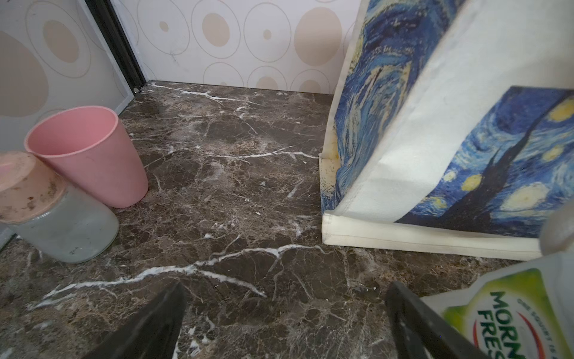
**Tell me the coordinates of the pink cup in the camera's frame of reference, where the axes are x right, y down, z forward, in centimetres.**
-24.1, -4.3, 23.7

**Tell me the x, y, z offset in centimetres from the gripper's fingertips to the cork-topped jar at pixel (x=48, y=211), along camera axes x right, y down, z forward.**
-21.1, -2.3, 8.4

